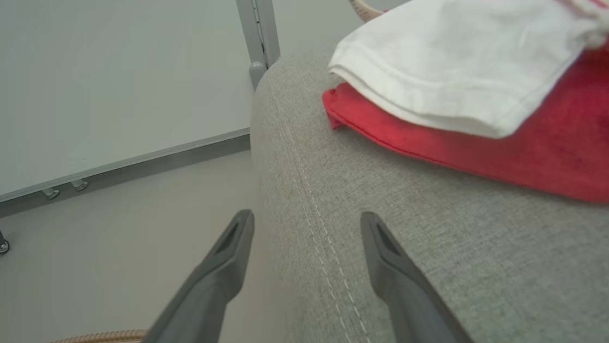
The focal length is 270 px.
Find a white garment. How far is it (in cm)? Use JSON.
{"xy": [467, 72], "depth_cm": 10.9}
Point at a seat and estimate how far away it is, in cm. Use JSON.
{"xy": [439, 246], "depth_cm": 10.9}
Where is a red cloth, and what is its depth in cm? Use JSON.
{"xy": [522, 142], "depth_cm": 9.9}
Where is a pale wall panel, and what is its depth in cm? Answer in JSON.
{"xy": [83, 82], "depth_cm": 58.3}
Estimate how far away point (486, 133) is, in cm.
9.1
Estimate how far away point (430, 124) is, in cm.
11.8
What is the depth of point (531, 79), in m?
0.09
